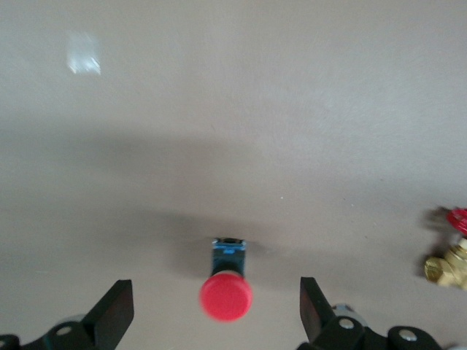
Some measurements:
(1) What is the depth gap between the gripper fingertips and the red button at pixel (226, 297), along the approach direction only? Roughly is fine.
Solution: 4 cm
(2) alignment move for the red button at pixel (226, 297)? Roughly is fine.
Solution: right: 0 cm and down: 3 cm
